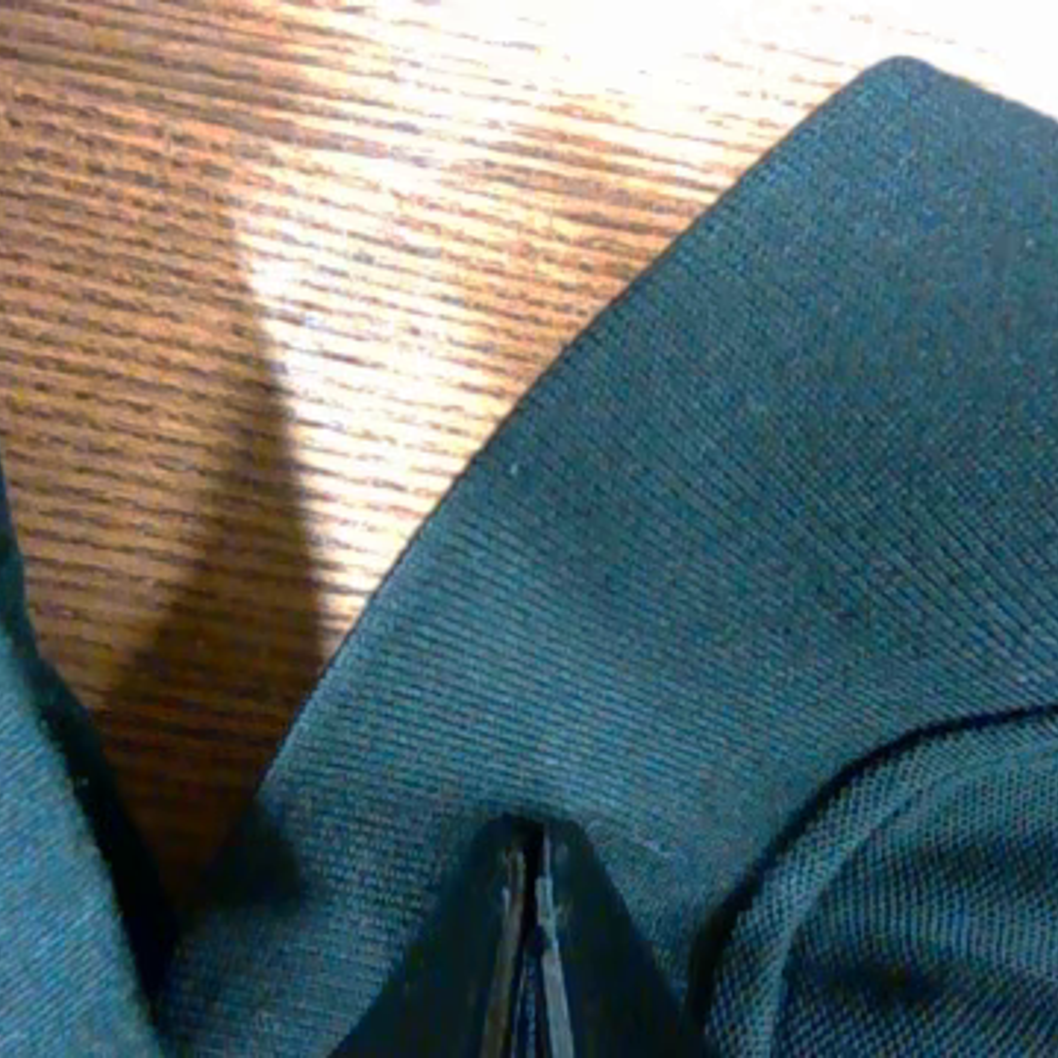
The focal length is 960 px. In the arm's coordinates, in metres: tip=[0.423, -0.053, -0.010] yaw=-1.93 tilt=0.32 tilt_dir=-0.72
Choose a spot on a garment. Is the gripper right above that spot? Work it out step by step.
Garment: pixel (924, 598)
Going straight down, the gripper lands at: (526, 862)
Error right in the picture ≈ 0.038 m
Error up in the picture ≈ 0.027 m
Picture right, in the arm's axes = (cos(yaw), sin(yaw)) = (cos(-1.93), sin(-1.93)) = (-0.352, -0.936)
Picture up, in the arm's axes = (-sin(yaw), cos(yaw)) = (0.936, -0.352)
Move = error right × picture right + error up × picture up = 0.038 × (-0.352, -0.936) + 0.027 × (0.936, -0.352) = (0.012, -0.045) m
Target = tip + move = (0.423, -0.053) + (0.012, -0.045) = (0.435, -0.098) m
Length of the move = √(0.012² + (-0.045)²) = 0.047 m
Lined up (within 0.02 m)? 0.047 ≥ 0.02, so no
